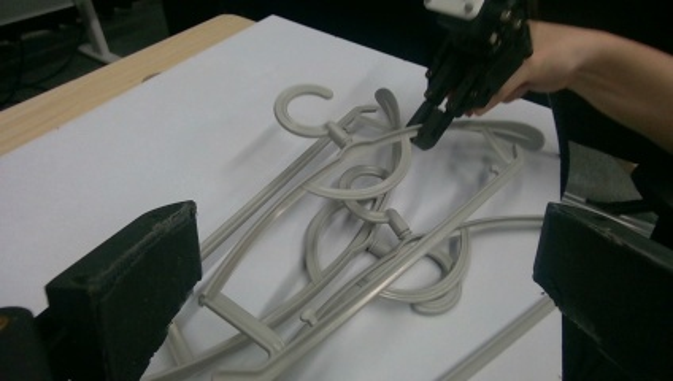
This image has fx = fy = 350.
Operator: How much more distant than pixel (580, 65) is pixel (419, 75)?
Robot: approx. 20.2 centimeters
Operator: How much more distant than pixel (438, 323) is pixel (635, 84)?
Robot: approx. 5.8 centimeters
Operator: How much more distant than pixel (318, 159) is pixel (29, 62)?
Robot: approx. 119.8 centimeters
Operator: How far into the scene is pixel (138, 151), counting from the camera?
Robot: approx. 34.7 centimeters
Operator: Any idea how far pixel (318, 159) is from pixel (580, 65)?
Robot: approx. 26.7 centimeters
